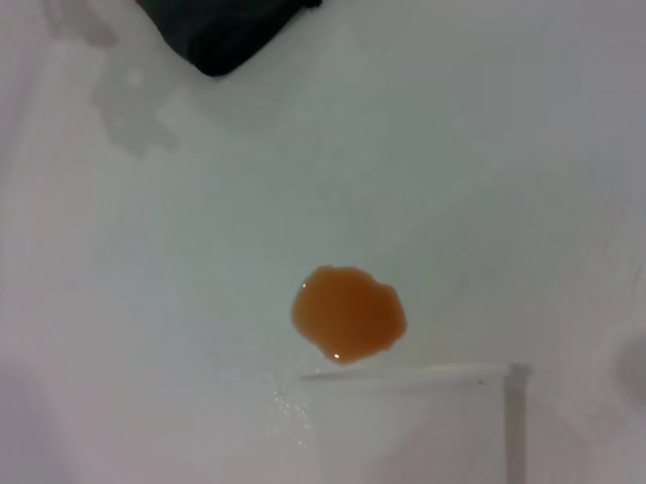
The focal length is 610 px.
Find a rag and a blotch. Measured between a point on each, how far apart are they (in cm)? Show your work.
Rag: at (227, 29), depth ≈ 28.6 cm
Blotch: at (347, 313), depth ≈ 26.3 cm
Offset in the image plane ≈ 14.1 cm
Depth offset = 28.6 - 26.3 = 2.3 cm
Distance = √(offset in the image plane² + depth offset²) = √(14.1² + 2.3²) = 14.3 cm
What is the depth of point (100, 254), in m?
0.29
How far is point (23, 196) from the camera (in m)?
0.31
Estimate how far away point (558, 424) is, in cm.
24.1
